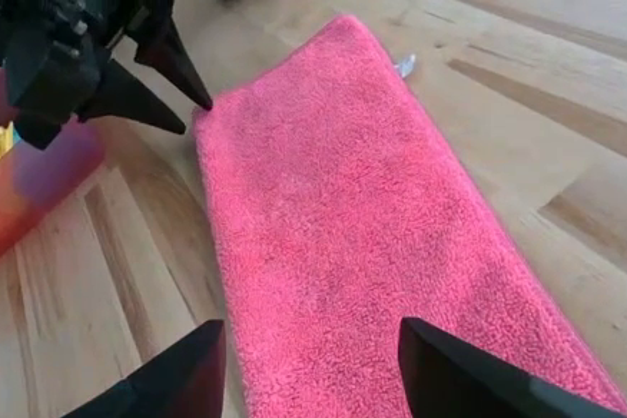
Measure the sideways offset of the pink towel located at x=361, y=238 from the jaws. I need it in meters.
Probably 0.038 m to the right.

How far forward must the end effector still travel before its fingertips draw level with the pink towel in meters?
0.148 m along the approach axis.

